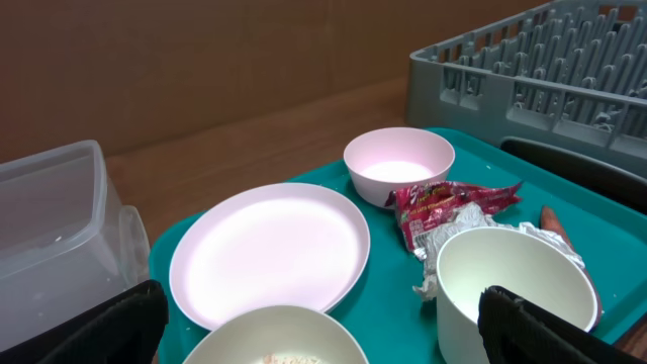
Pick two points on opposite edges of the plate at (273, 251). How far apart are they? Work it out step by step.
True size ≈ 18.4 cm
Edge pixels: (170, 268), (369, 237)
Size in pixels = √((369 − 170)² + (268 − 237)²) = 201 px
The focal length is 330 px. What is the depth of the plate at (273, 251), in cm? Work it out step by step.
Distance = focal length × true size / size in pixels = 330 × 18.4 / 201 = 30.2 cm
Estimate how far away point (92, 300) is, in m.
0.254
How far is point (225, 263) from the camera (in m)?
0.316
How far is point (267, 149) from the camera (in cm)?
50.7
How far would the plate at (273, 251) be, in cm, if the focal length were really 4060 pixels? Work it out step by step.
Distance = focal length × true size / size in pixels = 4060 × 18.4 / 201 = 371.7 cm
